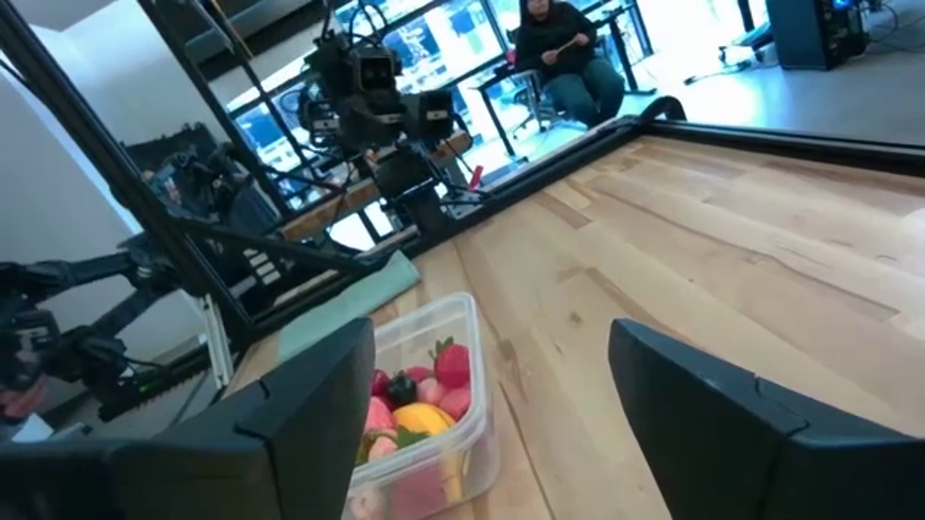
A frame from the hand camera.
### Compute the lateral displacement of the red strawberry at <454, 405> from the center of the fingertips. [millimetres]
15 mm to the left

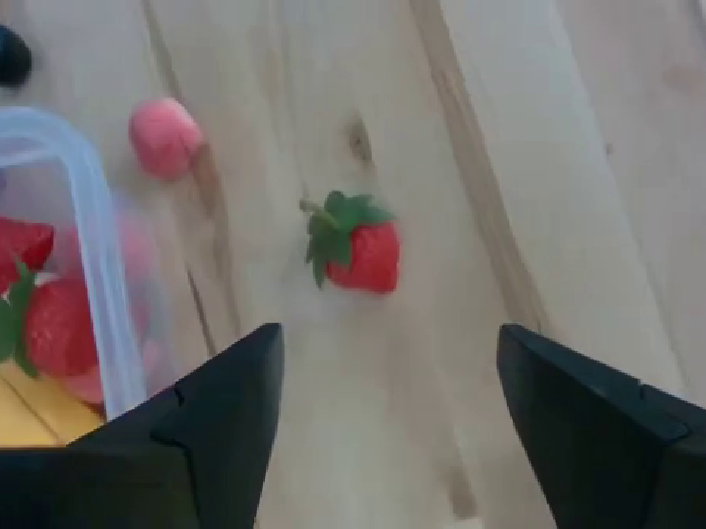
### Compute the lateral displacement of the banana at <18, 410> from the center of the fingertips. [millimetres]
126 mm to the left

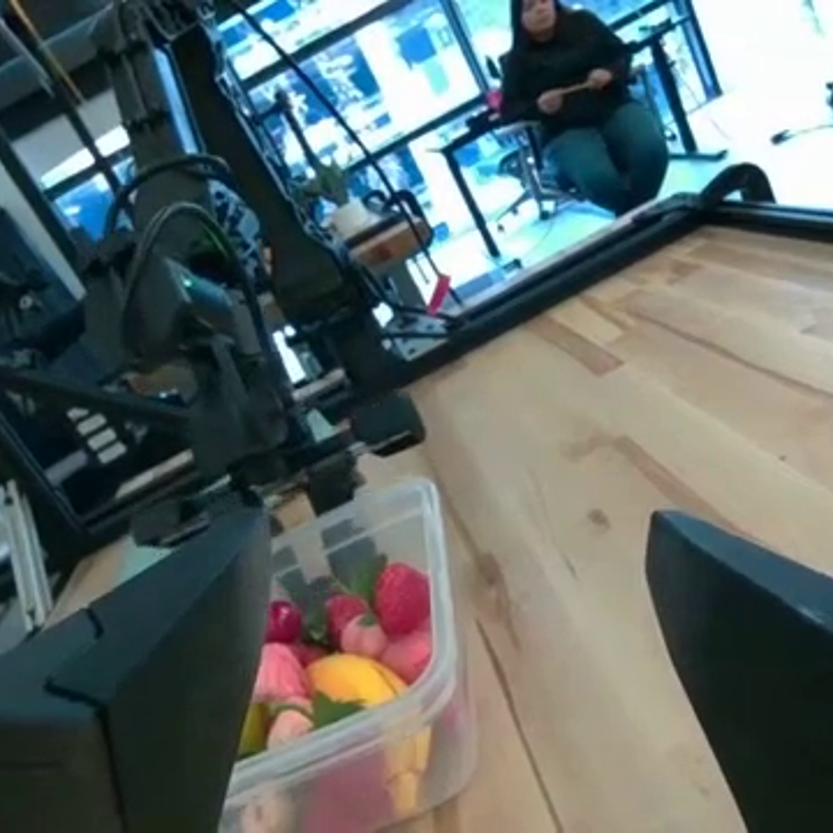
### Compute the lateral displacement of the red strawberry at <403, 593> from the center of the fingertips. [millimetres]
13 mm to the left

